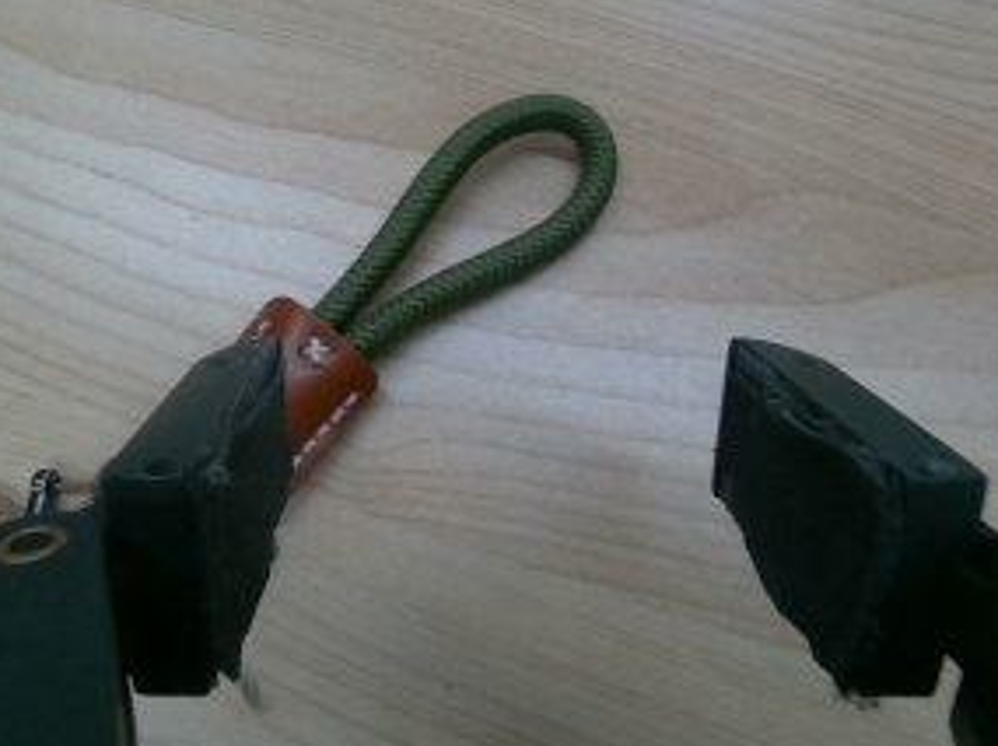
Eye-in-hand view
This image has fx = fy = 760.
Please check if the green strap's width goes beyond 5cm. no
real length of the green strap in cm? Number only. 6.3
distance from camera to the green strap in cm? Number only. 14.1
